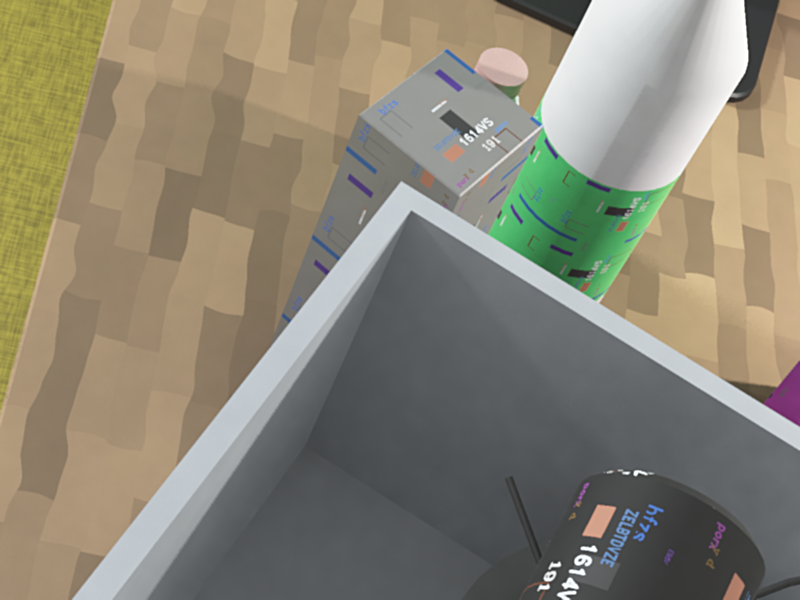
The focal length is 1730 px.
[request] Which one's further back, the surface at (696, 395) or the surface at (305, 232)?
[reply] the surface at (305, 232)
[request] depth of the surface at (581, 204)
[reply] 95.3 centimeters
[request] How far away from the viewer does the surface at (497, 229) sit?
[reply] 101.4 centimeters
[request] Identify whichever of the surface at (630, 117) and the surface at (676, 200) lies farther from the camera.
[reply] the surface at (676, 200)
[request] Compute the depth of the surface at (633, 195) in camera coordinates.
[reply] 94.4 centimeters
